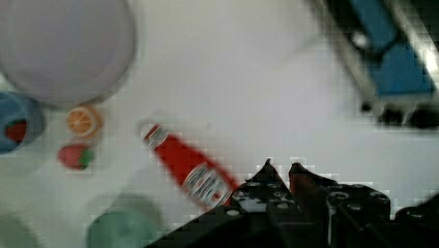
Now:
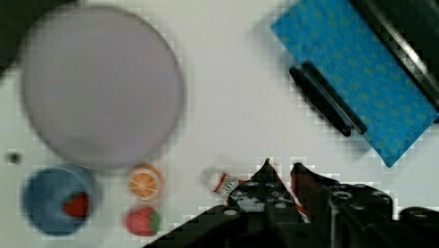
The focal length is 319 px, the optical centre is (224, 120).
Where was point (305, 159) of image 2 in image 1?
hidden
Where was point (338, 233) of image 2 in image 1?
on the gripper
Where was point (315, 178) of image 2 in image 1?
on the gripper
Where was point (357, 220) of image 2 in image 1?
on the gripper
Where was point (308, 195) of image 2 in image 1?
on the gripper
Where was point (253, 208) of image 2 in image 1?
on the gripper
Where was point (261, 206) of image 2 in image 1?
on the gripper
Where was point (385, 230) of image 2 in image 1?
on the gripper
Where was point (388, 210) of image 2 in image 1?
on the gripper
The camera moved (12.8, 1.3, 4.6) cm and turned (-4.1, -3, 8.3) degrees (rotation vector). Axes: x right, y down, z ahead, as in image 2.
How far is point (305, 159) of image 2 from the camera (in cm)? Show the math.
Match in image 1: hidden, so can't triangulate
Estimated depth ≈ 52.1 cm
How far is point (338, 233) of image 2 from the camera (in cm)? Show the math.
Match in image 1: it moves with the camera, so can't triangulate
Estimated depth ≈ 12.1 cm
